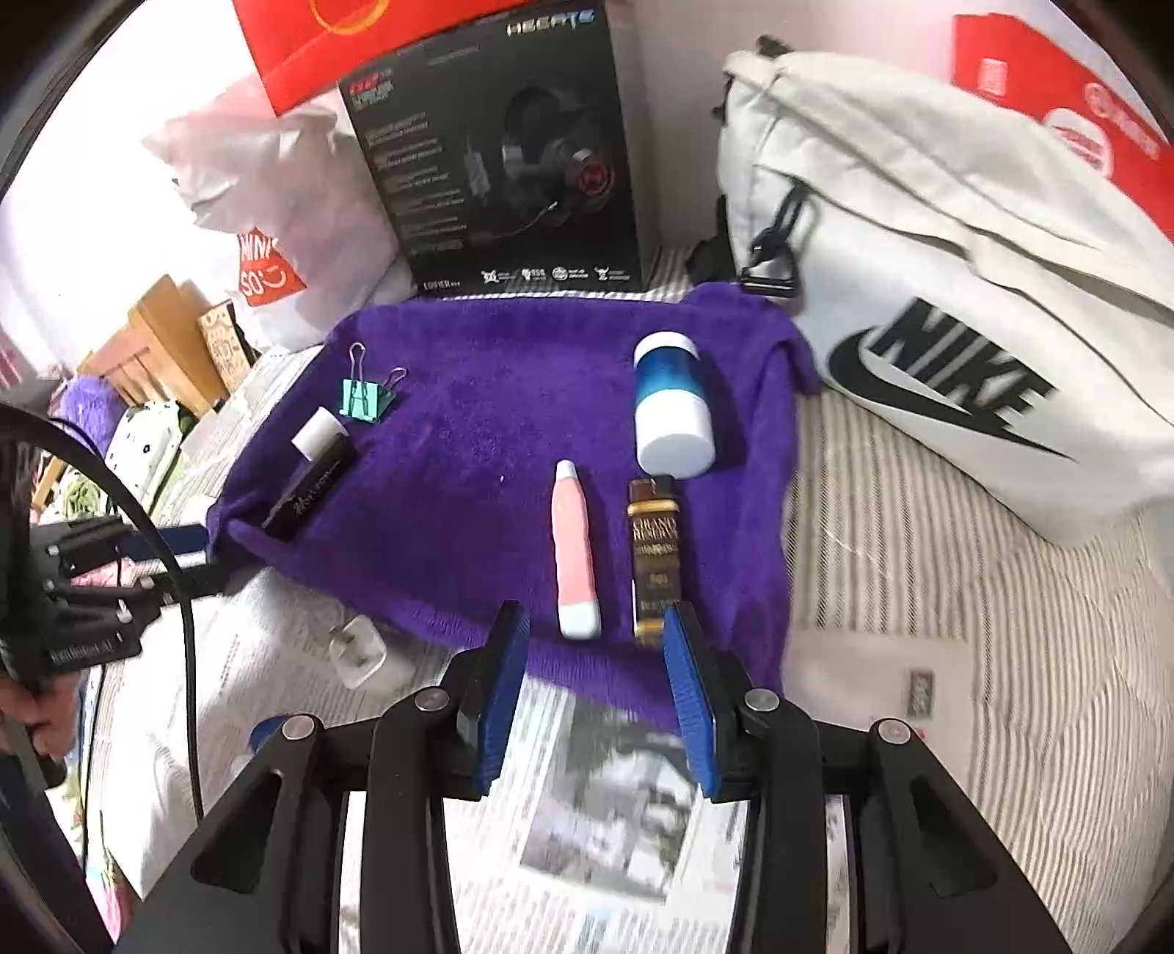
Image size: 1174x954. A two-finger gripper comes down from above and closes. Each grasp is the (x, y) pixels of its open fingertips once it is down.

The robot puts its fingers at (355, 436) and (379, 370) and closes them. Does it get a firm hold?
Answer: No

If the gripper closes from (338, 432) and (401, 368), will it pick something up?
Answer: No

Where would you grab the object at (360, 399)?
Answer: [[332, 404], [409, 400]]

